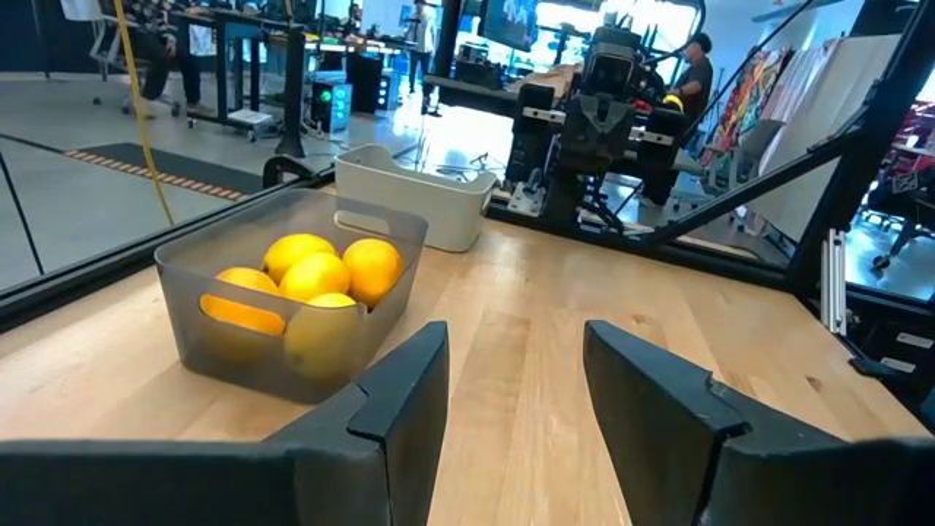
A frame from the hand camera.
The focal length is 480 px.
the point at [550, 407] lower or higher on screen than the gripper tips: Lower.
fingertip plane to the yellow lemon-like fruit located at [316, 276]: 24.1 centimeters.
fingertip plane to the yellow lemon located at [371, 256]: 28.7 centimeters.
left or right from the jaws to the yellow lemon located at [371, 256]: Left.
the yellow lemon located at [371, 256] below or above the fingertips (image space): Above.
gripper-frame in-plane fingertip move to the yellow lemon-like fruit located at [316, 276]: 13.0 centimeters to the left and 7.4 centimeters down.
